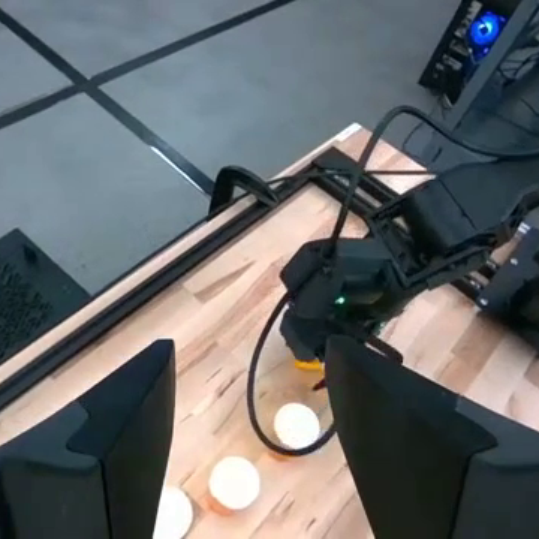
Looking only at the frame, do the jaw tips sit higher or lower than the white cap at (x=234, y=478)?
Higher.
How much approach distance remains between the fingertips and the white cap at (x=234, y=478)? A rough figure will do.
Approximately 10 inches.
